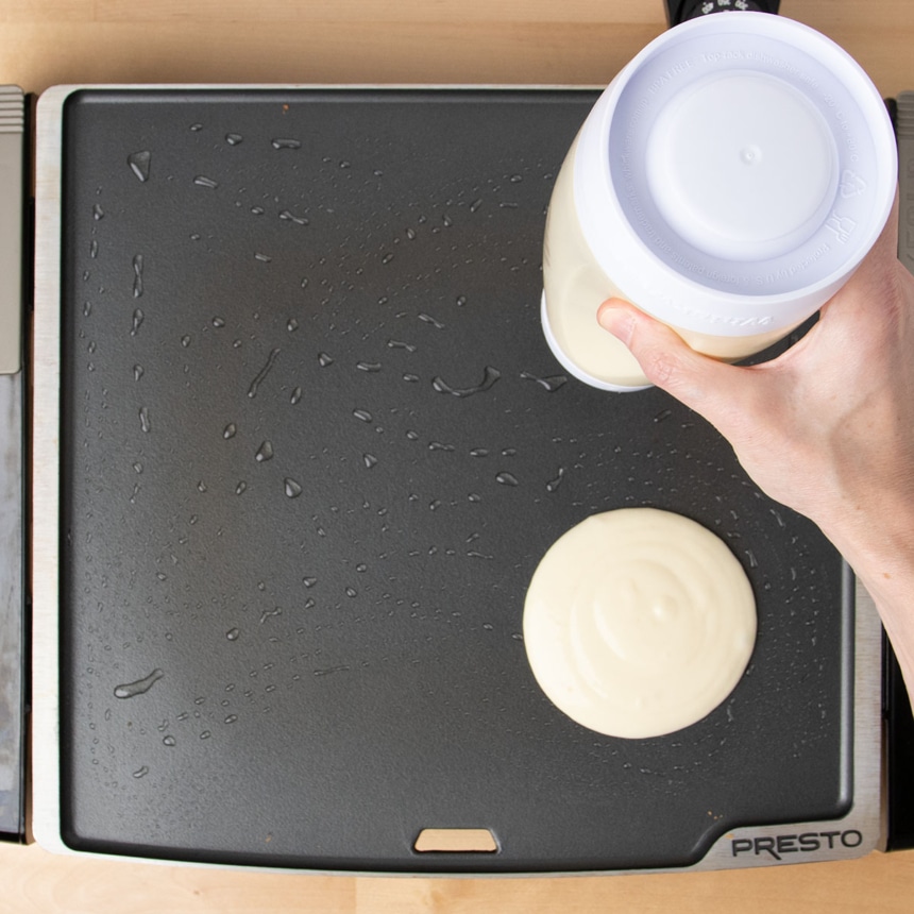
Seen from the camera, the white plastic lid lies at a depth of 40.9 centimetres.
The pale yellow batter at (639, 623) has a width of 10.7 centimetres.
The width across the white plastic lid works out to 10.3 centimetres.
